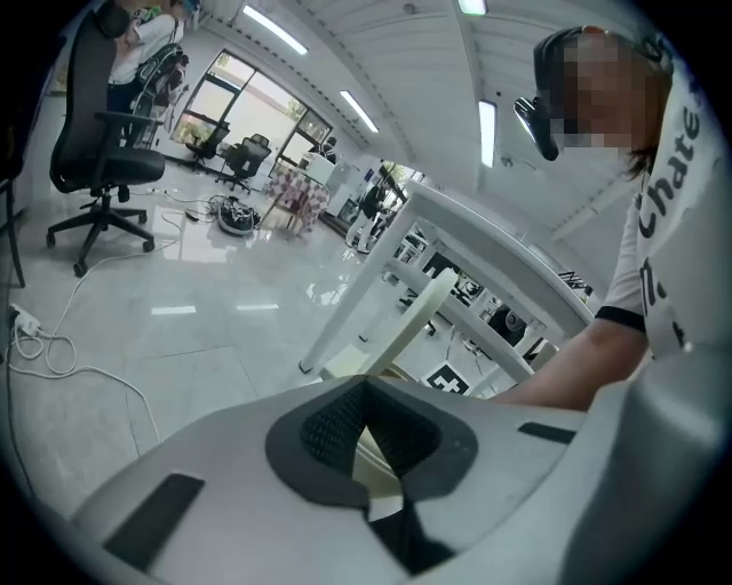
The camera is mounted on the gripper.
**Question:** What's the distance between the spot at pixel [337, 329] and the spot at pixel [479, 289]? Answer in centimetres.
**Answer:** 341.6 cm

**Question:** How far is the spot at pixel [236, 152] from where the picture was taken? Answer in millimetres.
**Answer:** 2043 mm

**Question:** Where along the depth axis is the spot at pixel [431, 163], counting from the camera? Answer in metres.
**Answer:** 3.754 m

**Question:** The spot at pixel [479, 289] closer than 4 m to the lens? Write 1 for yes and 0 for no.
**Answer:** 1

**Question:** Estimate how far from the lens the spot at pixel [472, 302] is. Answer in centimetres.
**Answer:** 308.8 cm

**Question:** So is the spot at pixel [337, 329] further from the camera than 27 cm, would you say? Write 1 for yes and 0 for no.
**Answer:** 1

